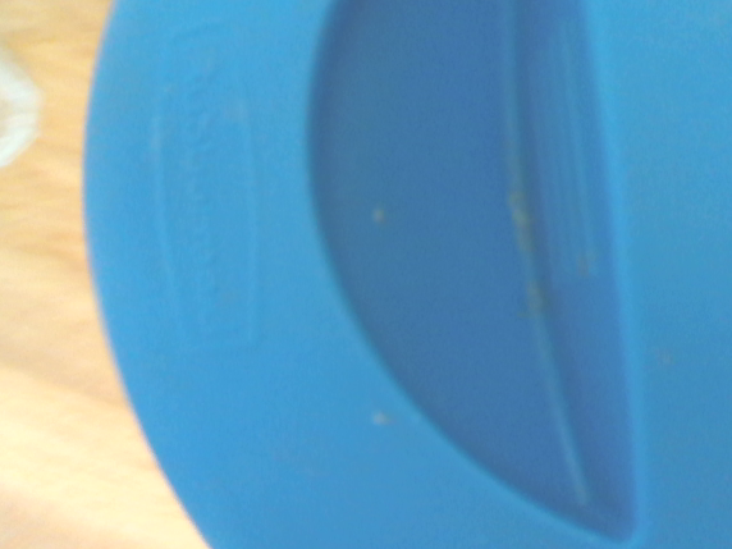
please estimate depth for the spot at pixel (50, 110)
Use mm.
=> 403
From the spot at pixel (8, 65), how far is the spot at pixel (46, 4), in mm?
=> 40
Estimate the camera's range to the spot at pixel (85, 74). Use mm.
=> 408
